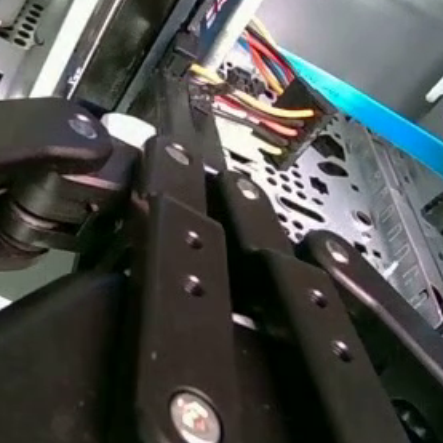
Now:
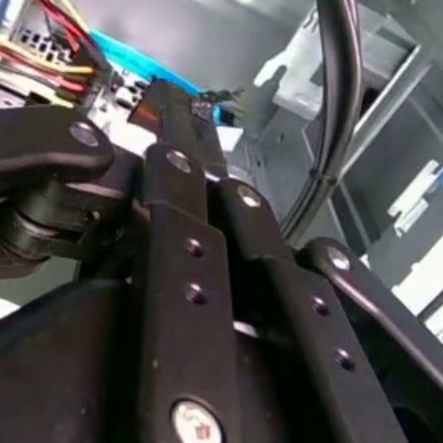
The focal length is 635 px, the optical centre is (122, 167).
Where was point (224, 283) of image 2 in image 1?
on the gripper
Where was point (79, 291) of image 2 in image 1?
on the gripper
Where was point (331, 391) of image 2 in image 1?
on the gripper
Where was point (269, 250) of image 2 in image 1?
on the gripper
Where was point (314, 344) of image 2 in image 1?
on the gripper
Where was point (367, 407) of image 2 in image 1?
on the gripper
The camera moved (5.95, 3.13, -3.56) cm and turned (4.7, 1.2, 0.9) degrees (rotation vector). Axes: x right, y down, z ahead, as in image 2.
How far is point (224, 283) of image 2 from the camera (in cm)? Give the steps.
In image 1: it moves with the camera, so can't triangulate
Estimated depth ≈ 8.8 cm
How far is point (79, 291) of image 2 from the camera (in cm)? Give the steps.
In image 1: it moves with the camera, so can't triangulate
Estimated depth ≈ 8.5 cm
